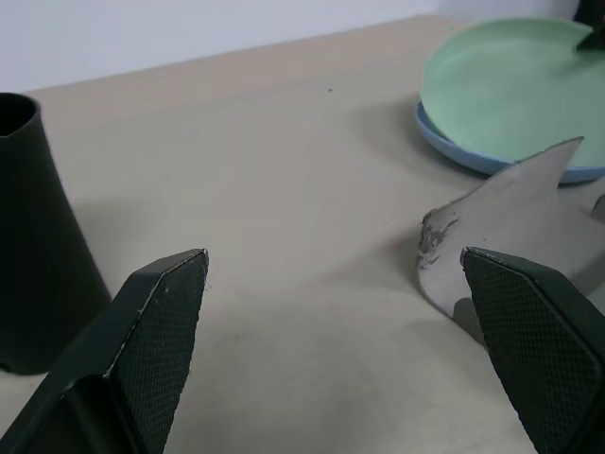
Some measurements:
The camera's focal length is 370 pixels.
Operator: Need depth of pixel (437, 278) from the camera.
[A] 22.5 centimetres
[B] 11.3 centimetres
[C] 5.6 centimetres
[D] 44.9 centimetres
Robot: A
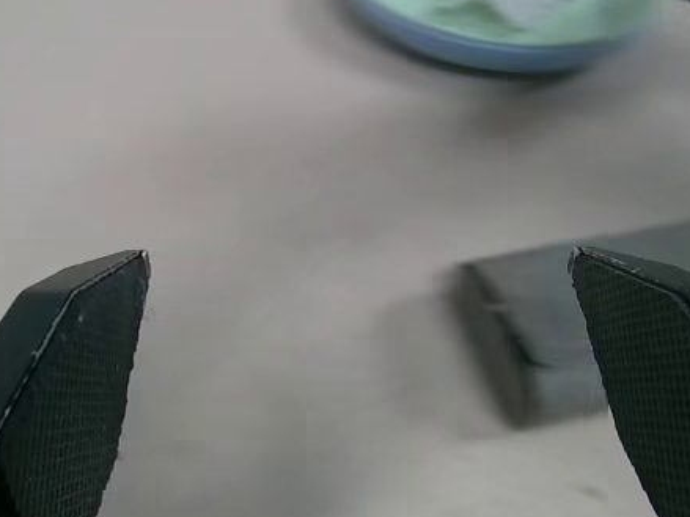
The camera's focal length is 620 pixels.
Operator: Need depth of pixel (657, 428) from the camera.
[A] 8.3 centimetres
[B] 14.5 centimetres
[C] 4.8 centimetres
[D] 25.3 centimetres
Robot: A
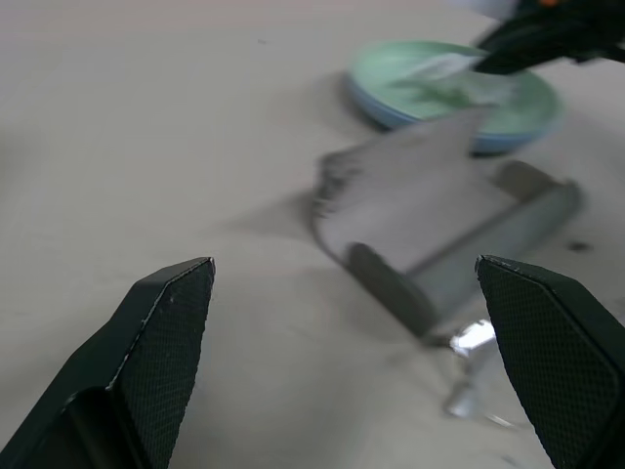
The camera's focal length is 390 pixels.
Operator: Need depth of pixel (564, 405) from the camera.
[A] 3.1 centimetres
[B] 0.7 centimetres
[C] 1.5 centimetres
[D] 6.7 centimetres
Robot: D
